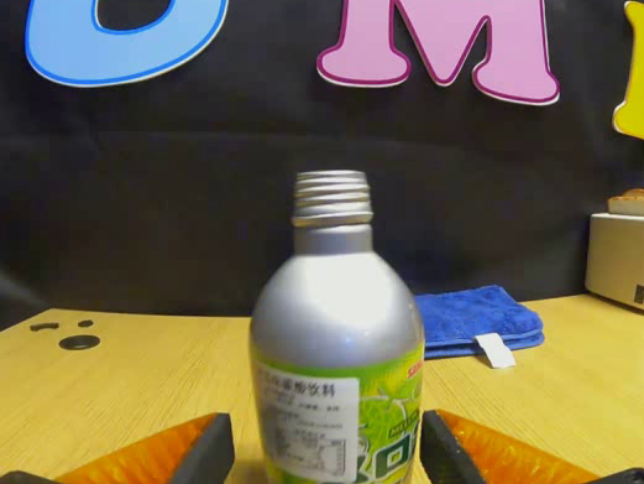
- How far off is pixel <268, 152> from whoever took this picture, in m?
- Roughly 0.447 m
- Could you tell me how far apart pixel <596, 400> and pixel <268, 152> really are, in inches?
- Roughly 17.9 in
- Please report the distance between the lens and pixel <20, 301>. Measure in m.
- Roughly 0.471 m
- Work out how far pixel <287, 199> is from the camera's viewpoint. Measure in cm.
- Roughly 47.1 cm
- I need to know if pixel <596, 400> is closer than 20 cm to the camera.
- No
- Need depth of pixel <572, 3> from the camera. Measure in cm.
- Roughly 41.2 cm
